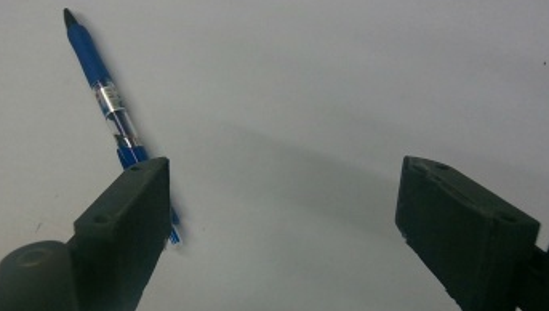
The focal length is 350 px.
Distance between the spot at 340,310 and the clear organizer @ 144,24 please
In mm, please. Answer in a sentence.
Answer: I don't see any clear organizer in this image.
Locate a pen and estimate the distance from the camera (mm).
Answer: 101,95, 177 millimeters
